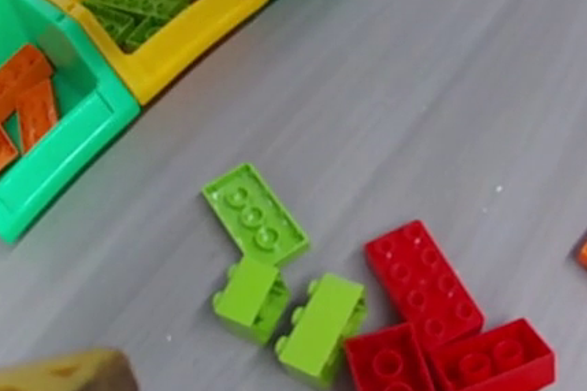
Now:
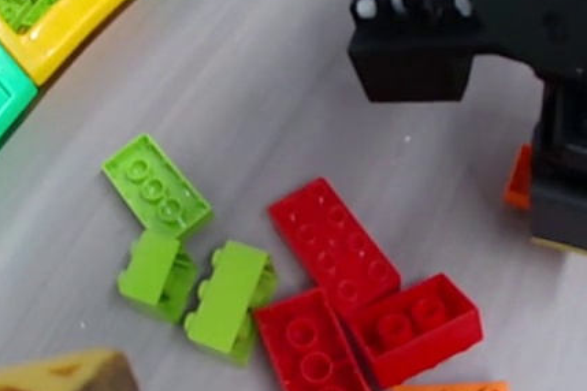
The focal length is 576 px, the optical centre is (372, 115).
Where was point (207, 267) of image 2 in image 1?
[301, 295]
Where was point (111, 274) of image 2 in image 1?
[204, 293]
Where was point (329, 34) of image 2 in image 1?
[429, 80]
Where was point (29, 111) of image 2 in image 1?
[129, 128]
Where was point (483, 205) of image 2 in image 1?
[565, 257]
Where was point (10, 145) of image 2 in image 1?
[107, 159]
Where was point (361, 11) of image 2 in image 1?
moved
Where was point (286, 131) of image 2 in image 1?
[385, 172]
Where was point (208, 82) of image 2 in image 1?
[311, 118]
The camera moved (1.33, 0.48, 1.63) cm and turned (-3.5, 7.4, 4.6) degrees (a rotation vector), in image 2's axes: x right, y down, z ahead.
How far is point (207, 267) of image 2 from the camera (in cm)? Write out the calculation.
In image 1: (301, 295)
Lens distortion: too large to triangulate
Estimated depth ≈ 26.1 cm
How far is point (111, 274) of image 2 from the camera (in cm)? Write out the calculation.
In image 1: (204, 293)
Lens distortion: too large to triangulate
Estimated depth ≈ 25.6 cm
